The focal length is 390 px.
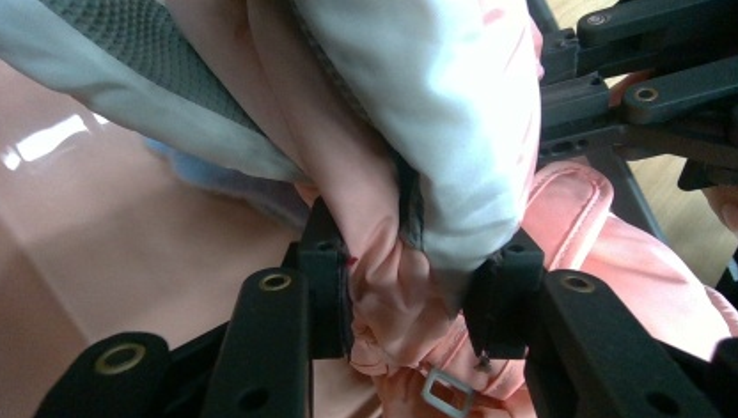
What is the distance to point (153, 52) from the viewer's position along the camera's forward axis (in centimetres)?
7.8

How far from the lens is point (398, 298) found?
0.088 meters

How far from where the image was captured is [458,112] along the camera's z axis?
62 millimetres

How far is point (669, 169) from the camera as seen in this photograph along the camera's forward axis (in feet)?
1.102

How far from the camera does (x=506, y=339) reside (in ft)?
0.270

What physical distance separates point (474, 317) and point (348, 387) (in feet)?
0.331

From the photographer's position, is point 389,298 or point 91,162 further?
point 91,162

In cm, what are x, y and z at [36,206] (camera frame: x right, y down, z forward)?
(-11.3, -0.1, 12.8)

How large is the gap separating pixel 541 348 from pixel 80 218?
0.149 meters

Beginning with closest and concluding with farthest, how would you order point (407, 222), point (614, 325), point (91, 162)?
1. point (614, 325)
2. point (407, 222)
3. point (91, 162)

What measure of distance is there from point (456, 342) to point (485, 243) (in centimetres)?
3.1

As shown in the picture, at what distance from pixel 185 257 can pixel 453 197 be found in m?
0.116

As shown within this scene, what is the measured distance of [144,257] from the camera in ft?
0.460

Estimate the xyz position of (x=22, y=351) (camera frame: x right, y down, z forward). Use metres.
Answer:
(-0.107, 0.044, 0.117)

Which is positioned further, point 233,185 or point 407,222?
point 233,185

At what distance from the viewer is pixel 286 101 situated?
75mm

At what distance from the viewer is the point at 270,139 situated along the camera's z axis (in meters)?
0.086
